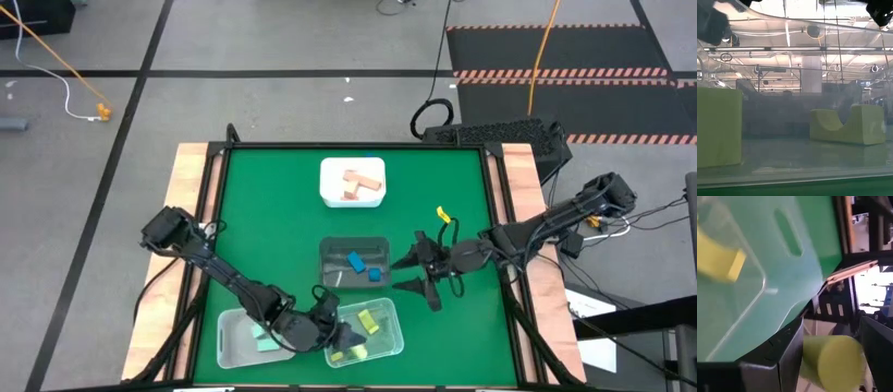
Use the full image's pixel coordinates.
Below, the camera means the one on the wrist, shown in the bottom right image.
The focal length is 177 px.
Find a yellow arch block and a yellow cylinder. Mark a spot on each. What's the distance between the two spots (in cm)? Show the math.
Yellow arch block: pixel (698, 245), depth ≈ 15.0 cm
Yellow cylinder: pixel (831, 361), depth ≈ 7.8 cm
Offset in the image plane ≈ 12.9 cm
Depth offset = 15.0 - 7.8 = 7.2 cm
Straight-line distance = sqrt(offset in the image plane^2 + depth offset^2) = sqrt(12.9^2 + 7.2^2) = 14.8 cm
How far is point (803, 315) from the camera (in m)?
0.345
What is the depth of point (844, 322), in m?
0.601
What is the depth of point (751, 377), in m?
0.039
